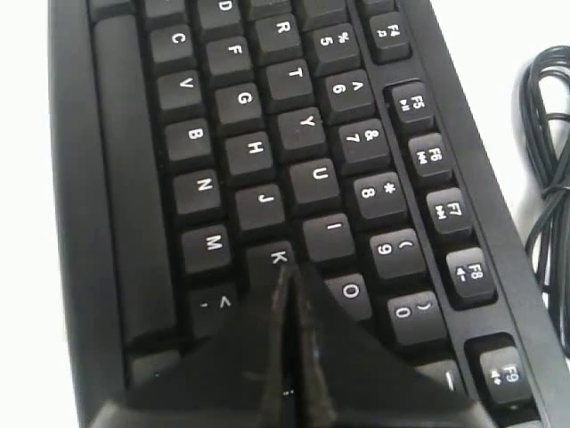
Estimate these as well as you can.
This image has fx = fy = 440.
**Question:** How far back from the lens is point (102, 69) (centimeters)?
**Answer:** About 15.6 cm.

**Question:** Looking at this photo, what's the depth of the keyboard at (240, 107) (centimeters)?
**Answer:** The depth is 14.8 cm.

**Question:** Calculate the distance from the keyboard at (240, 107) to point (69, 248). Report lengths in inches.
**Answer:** 2.8 in or so.

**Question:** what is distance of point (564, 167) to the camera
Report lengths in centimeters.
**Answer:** It's about 15.4 cm away.

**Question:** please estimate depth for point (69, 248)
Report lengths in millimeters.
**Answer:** The camera is 142 mm from point (69, 248).

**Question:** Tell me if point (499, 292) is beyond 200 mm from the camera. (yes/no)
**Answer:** no

